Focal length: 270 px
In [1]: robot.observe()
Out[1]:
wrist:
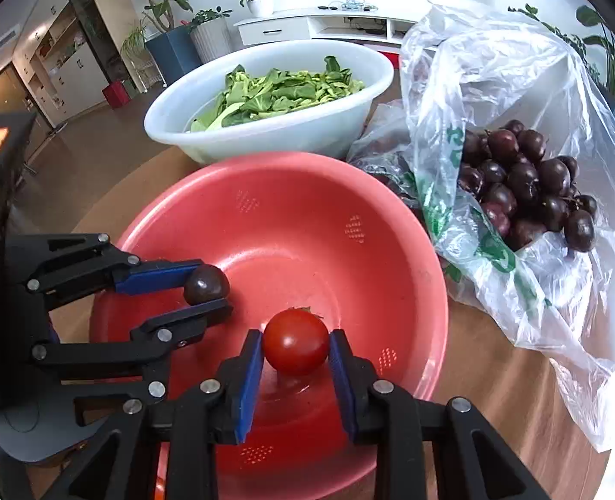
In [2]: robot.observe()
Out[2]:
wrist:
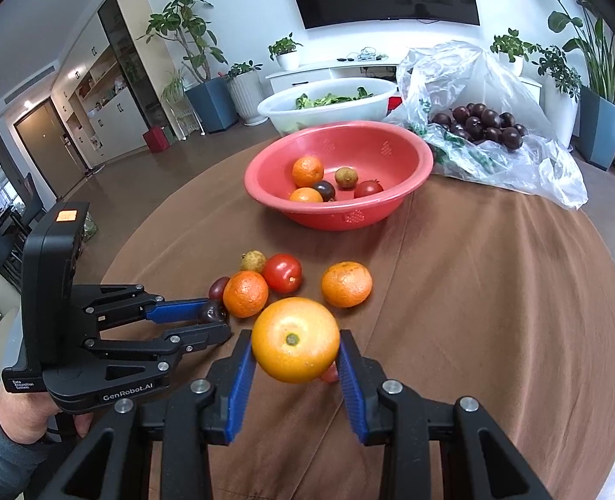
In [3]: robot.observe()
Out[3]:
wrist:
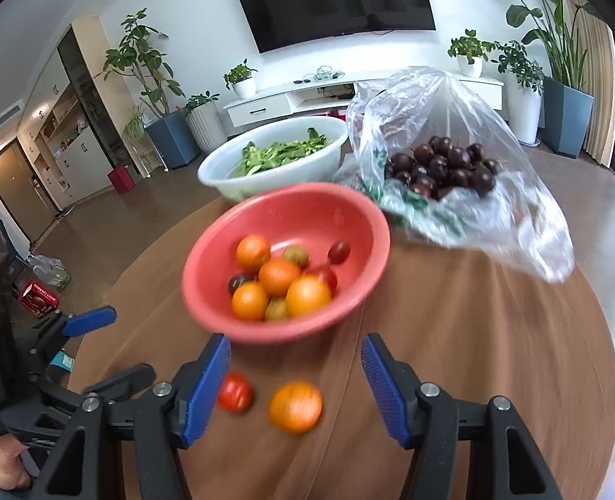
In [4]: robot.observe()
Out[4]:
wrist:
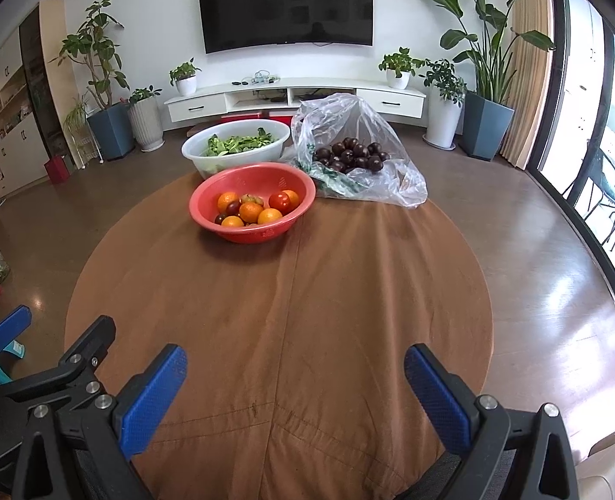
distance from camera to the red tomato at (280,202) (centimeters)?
38.5 centimeters
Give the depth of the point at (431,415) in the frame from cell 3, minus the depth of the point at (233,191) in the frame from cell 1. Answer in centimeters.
-11.3 centimeters
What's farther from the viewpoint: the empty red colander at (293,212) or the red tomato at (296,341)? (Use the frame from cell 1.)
the empty red colander
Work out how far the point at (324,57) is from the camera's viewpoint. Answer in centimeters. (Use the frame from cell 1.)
25.5 centimeters
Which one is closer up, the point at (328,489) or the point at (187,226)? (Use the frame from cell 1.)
the point at (328,489)
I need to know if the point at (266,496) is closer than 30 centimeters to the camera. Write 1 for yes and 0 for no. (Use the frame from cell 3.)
1
